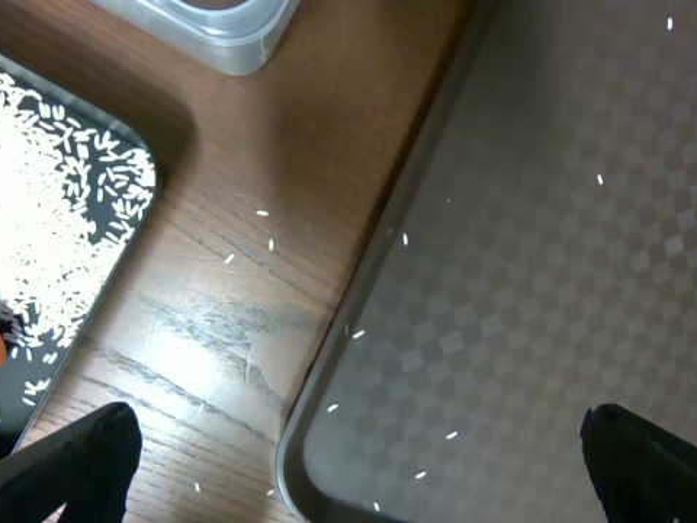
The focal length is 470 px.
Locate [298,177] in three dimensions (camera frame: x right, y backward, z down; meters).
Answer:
(-0.025, -0.243, -0.043)

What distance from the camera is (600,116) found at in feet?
0.847

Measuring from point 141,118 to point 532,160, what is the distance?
0.203 meters

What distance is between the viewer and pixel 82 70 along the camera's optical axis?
0.733ft

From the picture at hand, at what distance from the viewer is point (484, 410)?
0.894 ft

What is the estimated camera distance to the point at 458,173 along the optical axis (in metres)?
0.252

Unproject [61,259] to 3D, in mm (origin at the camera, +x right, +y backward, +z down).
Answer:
(-137, -228, -1)

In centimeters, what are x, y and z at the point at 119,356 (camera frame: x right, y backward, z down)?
(-11.6, -24.3, 4.8)

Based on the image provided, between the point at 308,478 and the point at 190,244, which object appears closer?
the point at 190,244

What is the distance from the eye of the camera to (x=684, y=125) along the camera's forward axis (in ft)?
0.872

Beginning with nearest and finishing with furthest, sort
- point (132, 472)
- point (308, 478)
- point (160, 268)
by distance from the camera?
point (132, 472) → point (160, 268) → point (308, 478)

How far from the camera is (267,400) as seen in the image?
0.256 meters

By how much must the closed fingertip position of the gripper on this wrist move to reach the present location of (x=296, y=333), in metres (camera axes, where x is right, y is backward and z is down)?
(-0.030, -0.158, 0.004)

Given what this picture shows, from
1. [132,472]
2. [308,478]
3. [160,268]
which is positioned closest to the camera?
[132,472]

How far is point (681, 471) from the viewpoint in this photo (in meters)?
0.067

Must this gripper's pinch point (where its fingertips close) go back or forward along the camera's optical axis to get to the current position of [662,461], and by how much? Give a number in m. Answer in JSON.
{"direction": "back", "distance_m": 0.024}

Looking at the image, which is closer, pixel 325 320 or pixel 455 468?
pixel 325 320

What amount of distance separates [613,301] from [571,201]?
67 millimetres

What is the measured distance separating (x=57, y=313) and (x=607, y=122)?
1.003 ft

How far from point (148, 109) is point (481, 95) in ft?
0.552

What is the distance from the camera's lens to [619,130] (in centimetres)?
26.1

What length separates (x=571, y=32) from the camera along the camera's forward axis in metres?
0.250

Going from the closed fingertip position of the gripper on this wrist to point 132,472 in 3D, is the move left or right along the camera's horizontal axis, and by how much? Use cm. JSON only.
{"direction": "left", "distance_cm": 4.6}

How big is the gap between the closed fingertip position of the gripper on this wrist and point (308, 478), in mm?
190

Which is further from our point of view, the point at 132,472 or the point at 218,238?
the point at 218,238

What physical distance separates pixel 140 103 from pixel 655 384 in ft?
1.100

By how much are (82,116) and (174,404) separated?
149 millimetres
